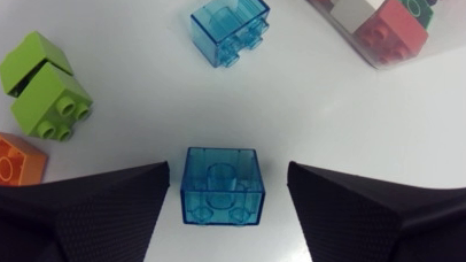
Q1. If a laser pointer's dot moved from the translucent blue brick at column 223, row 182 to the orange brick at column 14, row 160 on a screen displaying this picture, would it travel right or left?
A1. Left.

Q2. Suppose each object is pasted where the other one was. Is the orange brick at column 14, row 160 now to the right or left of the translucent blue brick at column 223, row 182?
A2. Right.

